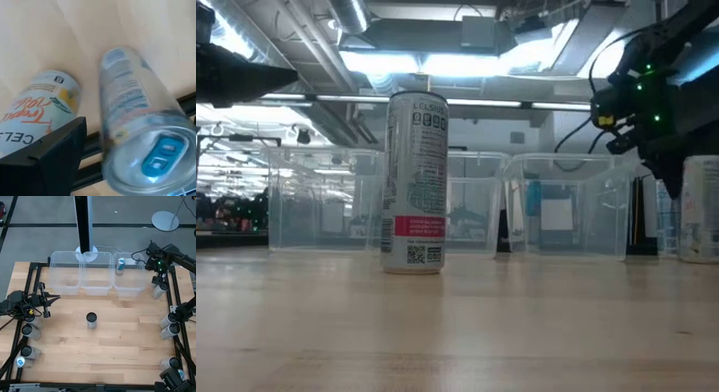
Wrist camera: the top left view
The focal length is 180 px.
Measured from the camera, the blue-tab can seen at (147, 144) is 90 mm away.
